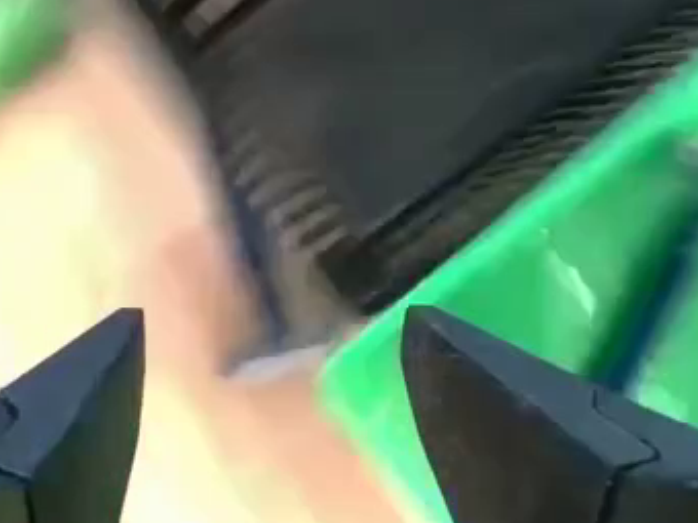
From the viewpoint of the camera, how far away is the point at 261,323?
0.220 m

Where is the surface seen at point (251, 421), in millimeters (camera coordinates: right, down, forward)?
(-33, 54, 223)

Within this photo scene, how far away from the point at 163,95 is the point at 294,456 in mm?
128

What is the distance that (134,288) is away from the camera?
221 millimetres

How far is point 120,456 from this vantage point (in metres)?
0.086

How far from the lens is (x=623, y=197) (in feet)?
0.703

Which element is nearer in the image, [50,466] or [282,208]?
[50,466]

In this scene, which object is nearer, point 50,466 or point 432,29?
point 50,466

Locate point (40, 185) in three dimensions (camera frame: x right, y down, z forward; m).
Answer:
(-0.108, -0.027, 0.219)

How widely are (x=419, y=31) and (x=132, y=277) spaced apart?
123 mm

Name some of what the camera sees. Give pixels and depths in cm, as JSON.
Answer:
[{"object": "dark basket", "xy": [475, 52], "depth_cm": 21.2}, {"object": "green basket", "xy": [520, 320], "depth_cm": 21.7}]

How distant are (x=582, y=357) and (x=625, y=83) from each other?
3.27 inches

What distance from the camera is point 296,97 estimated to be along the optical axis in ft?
0.700

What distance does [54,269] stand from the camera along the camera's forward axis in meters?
0.221

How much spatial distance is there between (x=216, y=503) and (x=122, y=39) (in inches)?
6.35

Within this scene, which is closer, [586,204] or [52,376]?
[52,376]

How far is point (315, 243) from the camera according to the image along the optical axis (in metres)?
0.217

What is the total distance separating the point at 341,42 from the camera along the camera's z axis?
21.2 centimetres
